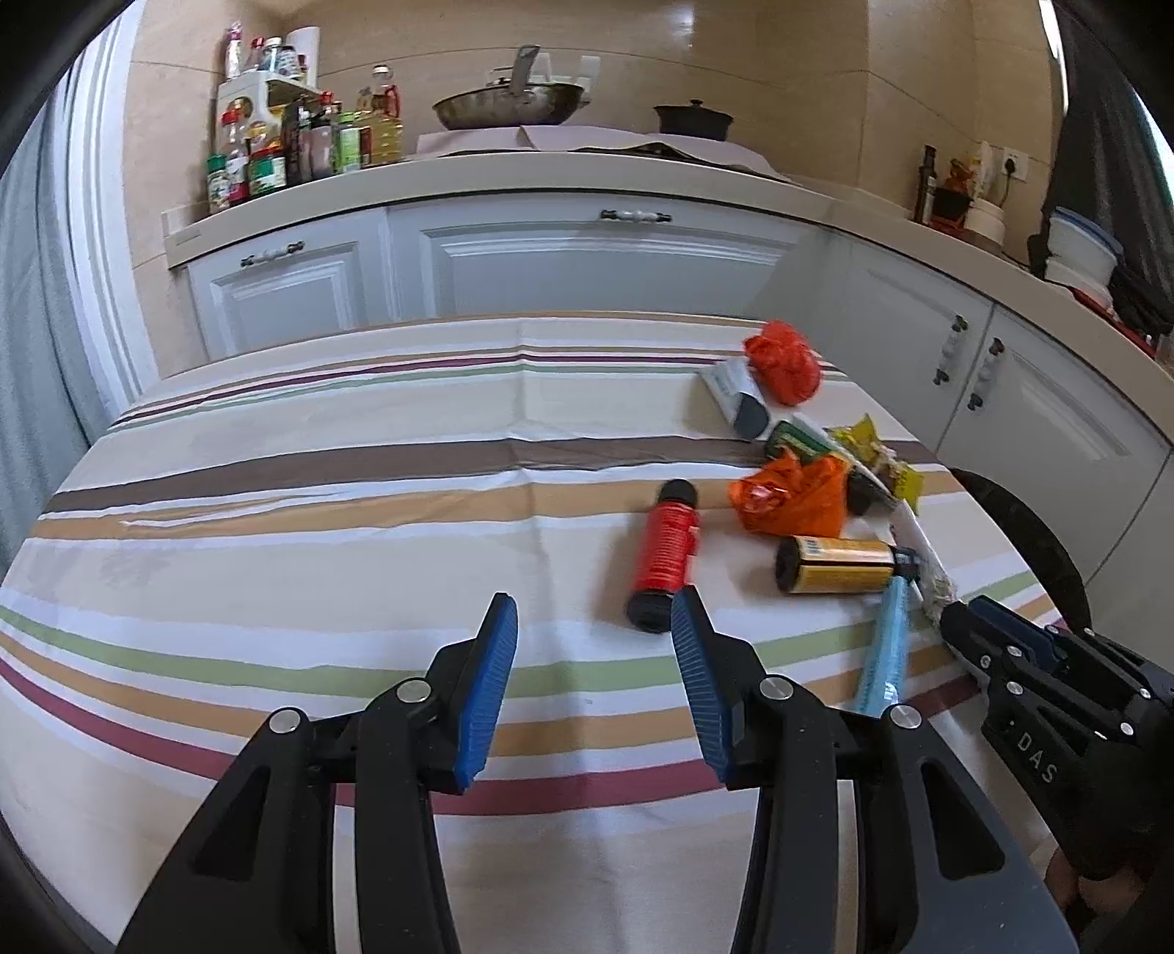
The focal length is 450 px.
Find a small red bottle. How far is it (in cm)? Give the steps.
Pixel: (670, 531)
Opposite edges: (640, 550), (689, 561)
Size in the image = √((689 - 640)² + (561 - 550)²) = 50 px
Real size ≈ 1.9 cm
Depth = focal length × real size / size in the image = 450 × 1.9 / 50 = 17.1 cm
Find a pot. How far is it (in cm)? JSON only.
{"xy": [679, 120], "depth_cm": 73.2}
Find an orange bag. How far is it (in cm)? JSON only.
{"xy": [789, 498], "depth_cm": 18.7}
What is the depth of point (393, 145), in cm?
67.9
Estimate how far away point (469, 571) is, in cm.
17.9
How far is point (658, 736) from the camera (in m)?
0.130
